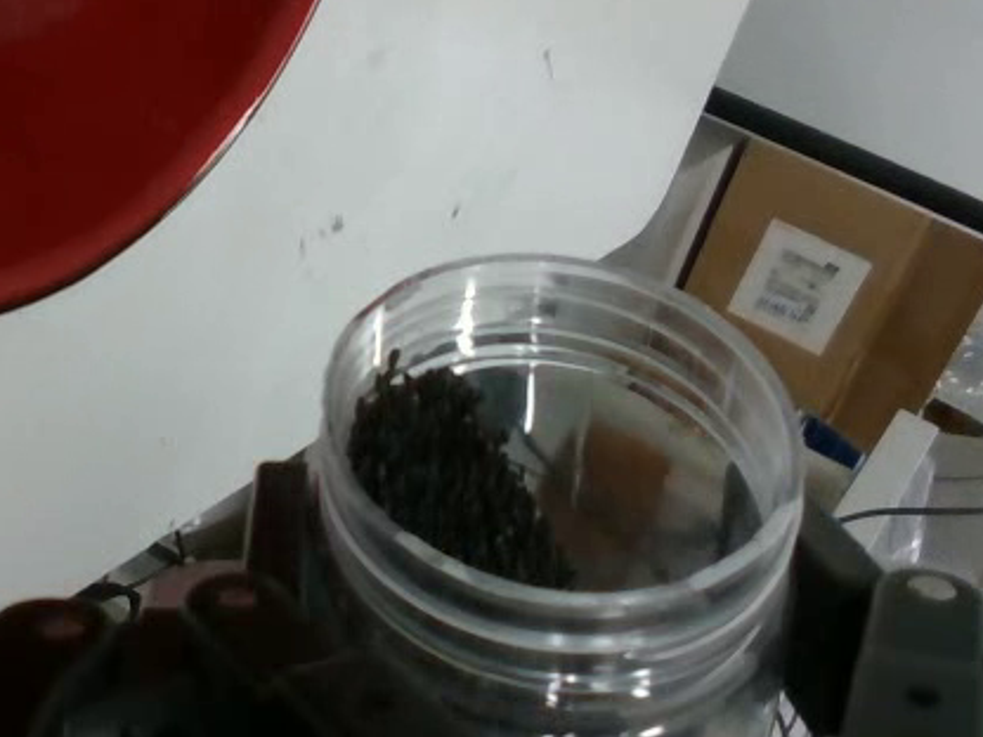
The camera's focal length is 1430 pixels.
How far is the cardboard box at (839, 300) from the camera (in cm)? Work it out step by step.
True span: about 24.5 cm
Edge pixels: (707, 234), (950, 356)
Span in the image = sqrt((950 - 707)^2 + (356 - 234)^2) = 272 px
Distance = focal length * true span / span in the image = 1430 * 24.5 / 272 = 128.8 cm
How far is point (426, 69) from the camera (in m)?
0.48
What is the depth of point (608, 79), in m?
0.64
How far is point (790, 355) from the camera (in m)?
1.41
